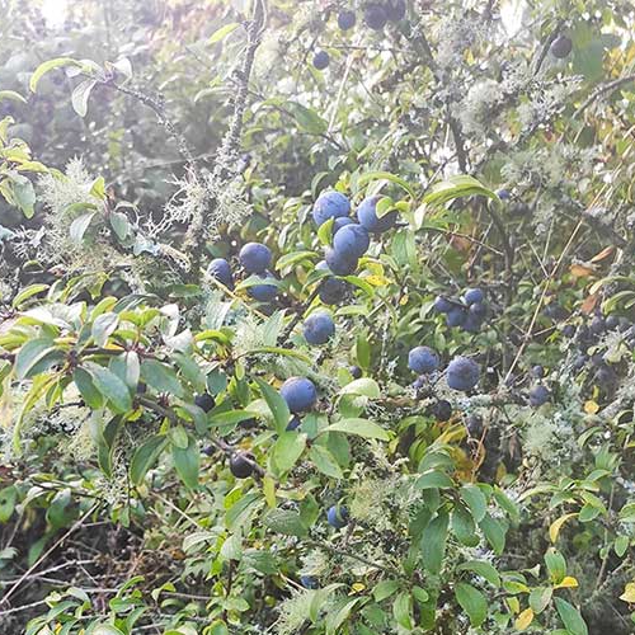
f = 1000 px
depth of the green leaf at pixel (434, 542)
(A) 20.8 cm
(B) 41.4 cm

B

